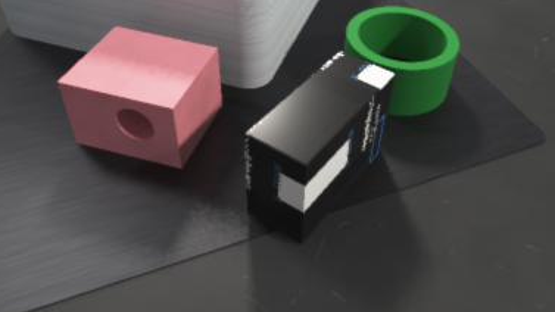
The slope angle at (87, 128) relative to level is 90°.
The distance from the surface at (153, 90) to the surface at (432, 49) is 24.9 cm.
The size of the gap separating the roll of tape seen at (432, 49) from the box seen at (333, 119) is 3.9 cm.
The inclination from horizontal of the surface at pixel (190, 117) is 90°.
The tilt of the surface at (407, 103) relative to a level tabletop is 90°.
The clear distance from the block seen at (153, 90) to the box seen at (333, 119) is 6.4 cm.
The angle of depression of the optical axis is 45°.
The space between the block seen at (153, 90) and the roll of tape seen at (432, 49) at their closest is 10.7 cm.
